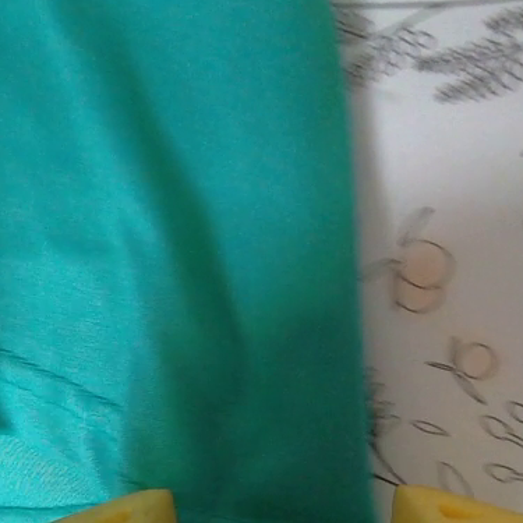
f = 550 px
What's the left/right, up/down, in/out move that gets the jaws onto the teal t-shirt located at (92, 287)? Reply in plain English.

It's 1.5 inches to the left, 1.1 inches up and 1.3 inches forward.

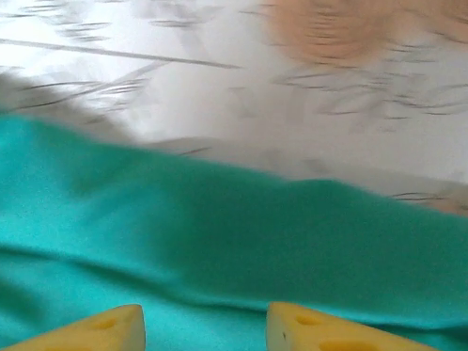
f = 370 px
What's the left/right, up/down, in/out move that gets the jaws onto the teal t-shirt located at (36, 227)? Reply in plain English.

It's 2.3 inches to the left, 0.1 inches up and 1.6 inches forward.

